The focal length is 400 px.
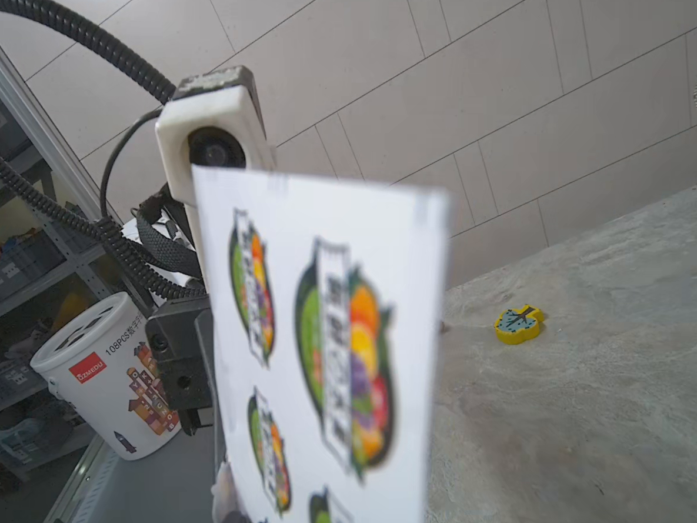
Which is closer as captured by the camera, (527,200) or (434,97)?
(434,97)

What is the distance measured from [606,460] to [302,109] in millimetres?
544

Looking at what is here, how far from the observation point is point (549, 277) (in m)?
0.583

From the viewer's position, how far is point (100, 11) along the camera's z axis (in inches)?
21.74

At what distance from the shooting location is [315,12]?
22.77 inches

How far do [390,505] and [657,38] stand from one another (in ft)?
2.453

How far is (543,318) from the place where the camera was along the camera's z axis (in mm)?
525

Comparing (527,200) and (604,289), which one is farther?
(527,200)

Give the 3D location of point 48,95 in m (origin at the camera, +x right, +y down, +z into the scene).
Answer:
(-0.463, -0.238, 0.578)

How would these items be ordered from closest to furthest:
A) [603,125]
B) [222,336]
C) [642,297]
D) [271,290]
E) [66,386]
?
[271,290]
[222,336]
[642,297]
[66,386]
[603,125]

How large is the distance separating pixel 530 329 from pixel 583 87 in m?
0.343

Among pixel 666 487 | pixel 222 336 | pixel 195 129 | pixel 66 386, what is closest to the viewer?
pixel 222 336

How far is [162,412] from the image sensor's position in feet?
2.045

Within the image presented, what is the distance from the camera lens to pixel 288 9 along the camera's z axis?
57.6cm

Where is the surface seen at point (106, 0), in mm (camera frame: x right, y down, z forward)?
(-342, -339, 549)

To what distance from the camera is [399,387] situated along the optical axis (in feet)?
0.136

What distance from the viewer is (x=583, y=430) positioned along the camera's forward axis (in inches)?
15.24

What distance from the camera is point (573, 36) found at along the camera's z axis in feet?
1.979

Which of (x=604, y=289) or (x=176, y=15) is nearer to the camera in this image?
(x=604, y=289)

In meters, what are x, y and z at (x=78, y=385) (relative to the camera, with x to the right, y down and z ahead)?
(-0.424, 0.181, 0.558)

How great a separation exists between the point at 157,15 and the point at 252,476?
0.658m

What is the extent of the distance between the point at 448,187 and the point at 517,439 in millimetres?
386
